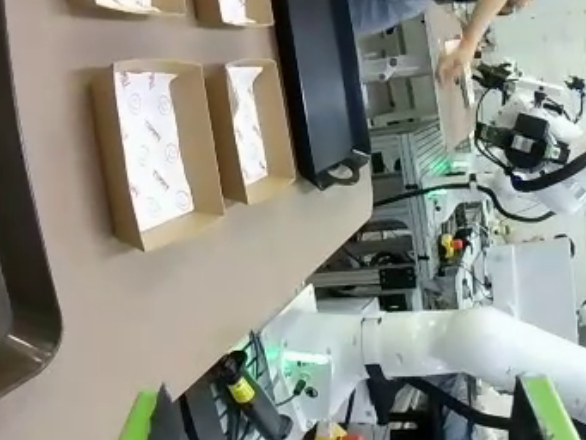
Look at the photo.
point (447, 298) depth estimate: 97.7 in
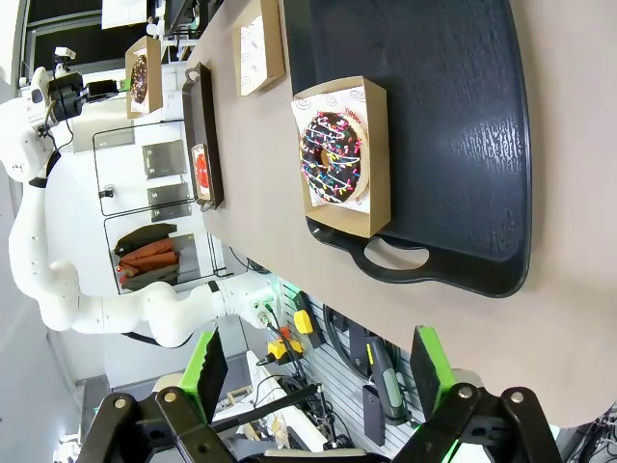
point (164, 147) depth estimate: 152.2 in
